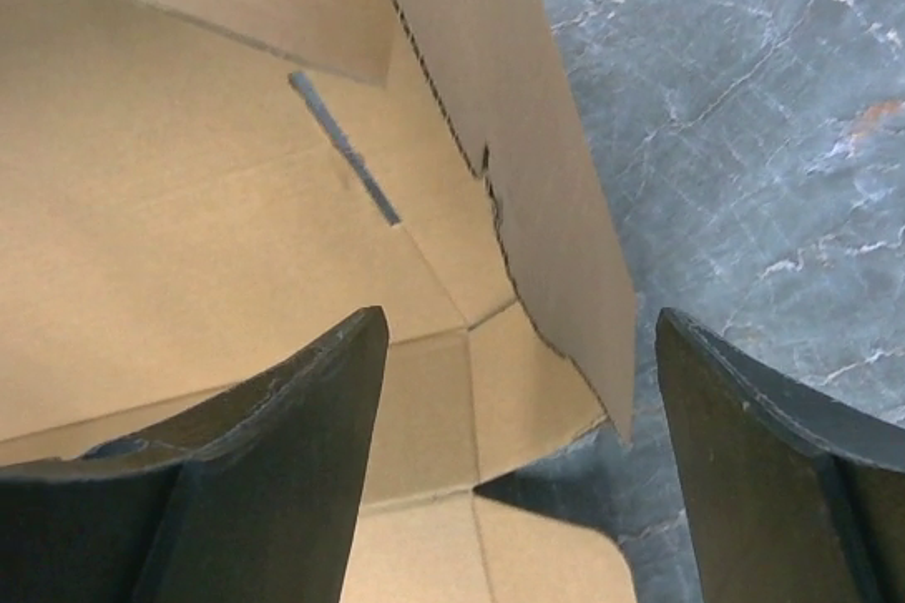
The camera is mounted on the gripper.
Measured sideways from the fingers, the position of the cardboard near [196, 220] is 10 centimetres to the left.
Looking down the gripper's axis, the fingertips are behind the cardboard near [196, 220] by 6 centimetres.
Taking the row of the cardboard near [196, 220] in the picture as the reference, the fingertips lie below it.
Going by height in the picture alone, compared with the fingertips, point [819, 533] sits lower.
